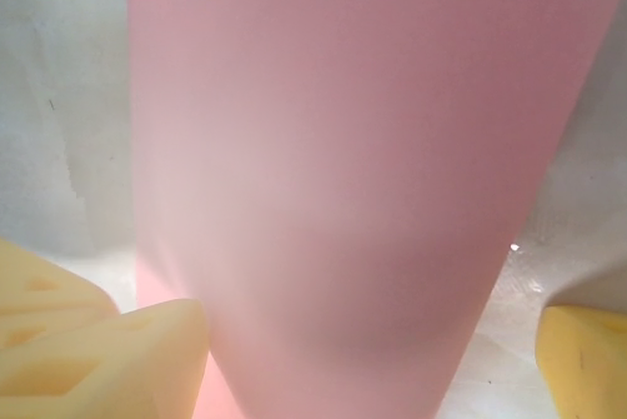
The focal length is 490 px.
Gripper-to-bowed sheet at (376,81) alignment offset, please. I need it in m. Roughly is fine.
left 0.00 m and up 0.05 m

